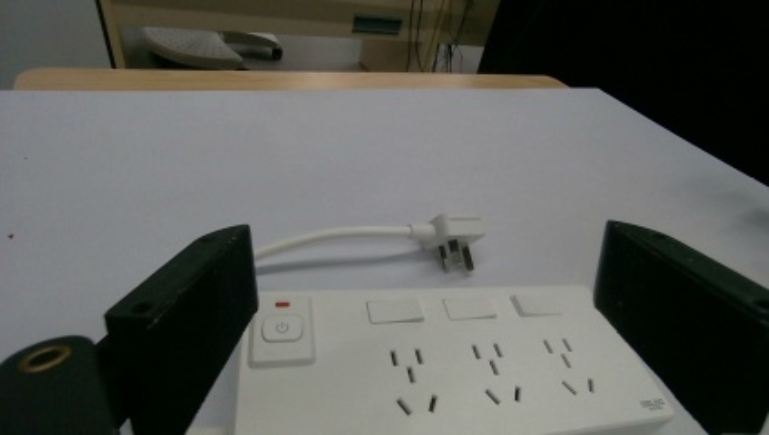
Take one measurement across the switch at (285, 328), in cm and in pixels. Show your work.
Actual size ≈ 1.8 cm
Endpoints: (262, 328), (301, 328)
Apparent size = 301 - 262 = 39 px
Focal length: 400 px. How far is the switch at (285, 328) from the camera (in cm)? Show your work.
Depth = focal length · actual size / apparent size = 400 · 1.8 / 39 = 18.5 cm
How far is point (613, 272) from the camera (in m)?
0.091
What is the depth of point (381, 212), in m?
0.309
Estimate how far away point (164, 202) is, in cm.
26.9
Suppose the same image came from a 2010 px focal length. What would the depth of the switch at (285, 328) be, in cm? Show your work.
Depth = focal length · actual size / apparent size = 2010 · 1.8 / 39 = 92.8 cm
